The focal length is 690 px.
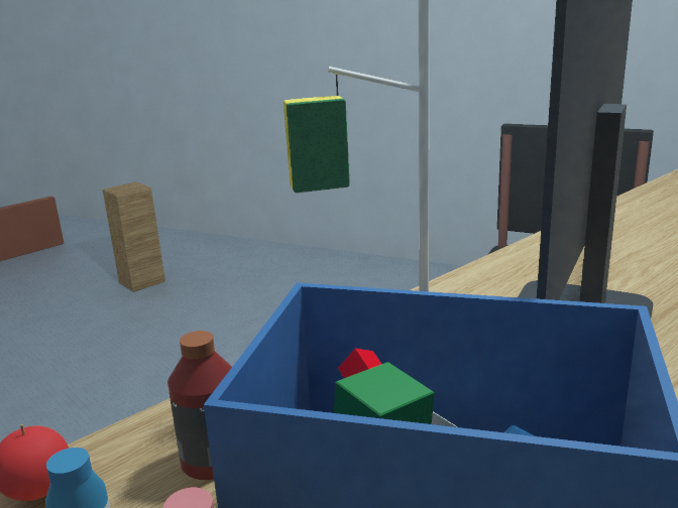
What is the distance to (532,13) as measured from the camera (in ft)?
8.955

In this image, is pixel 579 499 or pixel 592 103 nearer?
pixel 579 499

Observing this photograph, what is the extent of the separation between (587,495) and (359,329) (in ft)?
0.876

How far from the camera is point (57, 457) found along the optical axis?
1.708 feet

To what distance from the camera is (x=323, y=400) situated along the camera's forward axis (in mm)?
673

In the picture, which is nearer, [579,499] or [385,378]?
[579,499]

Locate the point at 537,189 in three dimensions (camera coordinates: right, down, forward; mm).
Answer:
(602, -194, 2104)

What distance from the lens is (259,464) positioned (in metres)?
0.468

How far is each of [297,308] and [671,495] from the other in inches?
13.11

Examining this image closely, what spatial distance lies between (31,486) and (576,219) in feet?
1.932

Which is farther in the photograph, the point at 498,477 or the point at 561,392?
the point at 561,392

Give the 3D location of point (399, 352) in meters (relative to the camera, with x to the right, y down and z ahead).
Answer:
(0.055, 0.090, 0.631)

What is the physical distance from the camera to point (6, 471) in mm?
601

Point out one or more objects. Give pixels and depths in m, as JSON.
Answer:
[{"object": "monitor", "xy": [583, 152], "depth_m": 0.720}, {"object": "sponge", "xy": [317, 143], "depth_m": 0.675}]

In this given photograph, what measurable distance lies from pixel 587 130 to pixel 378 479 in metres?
0.457

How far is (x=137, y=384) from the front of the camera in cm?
240.8

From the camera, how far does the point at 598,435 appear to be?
2.004 feet

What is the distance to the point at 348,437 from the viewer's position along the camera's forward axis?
1.446 ft
